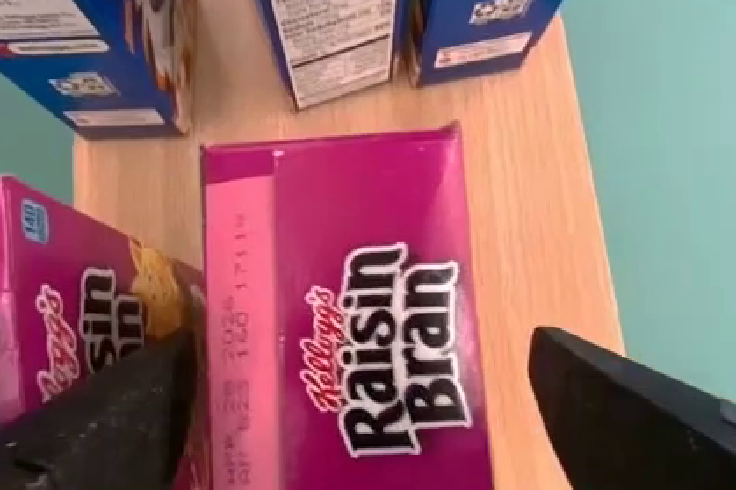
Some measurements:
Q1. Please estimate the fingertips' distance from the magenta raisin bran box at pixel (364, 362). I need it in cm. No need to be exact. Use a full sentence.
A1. The distance separating the magenta raisin bran box at pixel (364, 362) from the fingertips is 2 cm.

